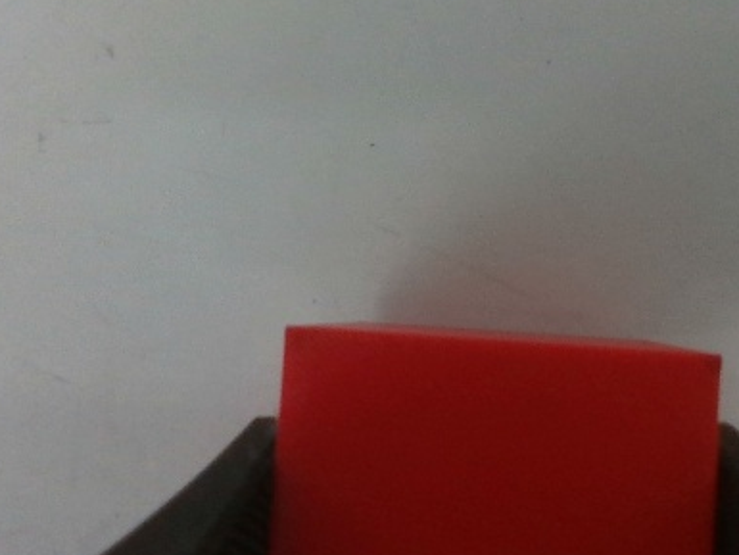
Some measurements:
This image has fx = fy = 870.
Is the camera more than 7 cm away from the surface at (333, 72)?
Yep
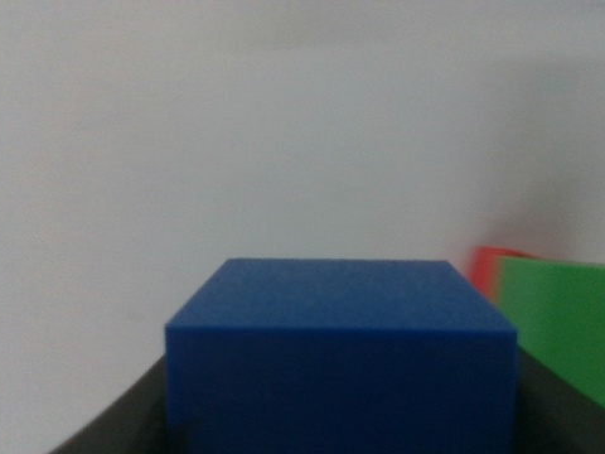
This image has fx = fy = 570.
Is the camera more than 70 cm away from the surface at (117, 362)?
Nope
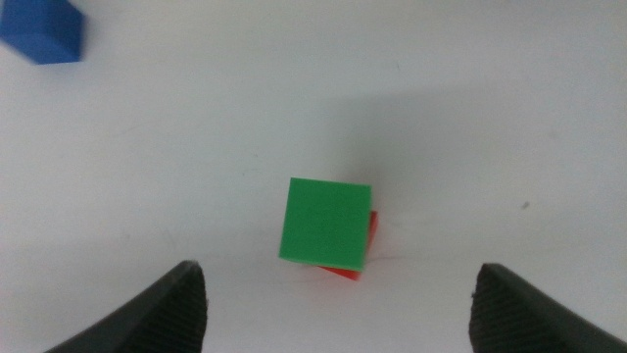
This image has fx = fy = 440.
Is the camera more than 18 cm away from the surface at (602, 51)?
Yep
